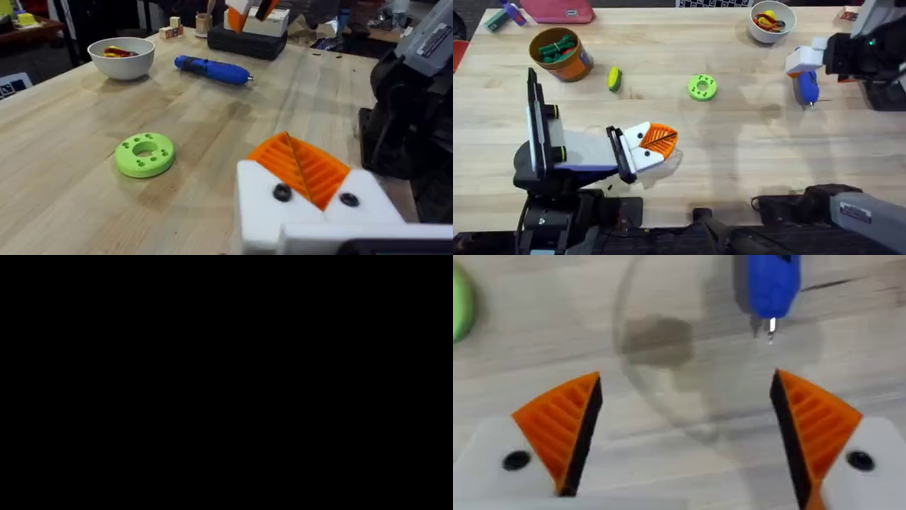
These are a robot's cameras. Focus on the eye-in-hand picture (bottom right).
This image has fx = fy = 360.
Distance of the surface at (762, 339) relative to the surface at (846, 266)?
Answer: approx. 10.6 centimeters
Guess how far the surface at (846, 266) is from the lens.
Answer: approx. 34.1 centimeters
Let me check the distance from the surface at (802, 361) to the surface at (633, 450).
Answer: approx. 19.8 centimeters
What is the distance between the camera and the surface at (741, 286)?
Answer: approx. 34.5 centimeters
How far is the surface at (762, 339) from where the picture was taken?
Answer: approx. 35.9 centimeters
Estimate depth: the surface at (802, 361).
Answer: approx. 36.5 centimeters
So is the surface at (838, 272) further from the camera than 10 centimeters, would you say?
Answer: yes
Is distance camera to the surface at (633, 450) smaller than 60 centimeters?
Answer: yes
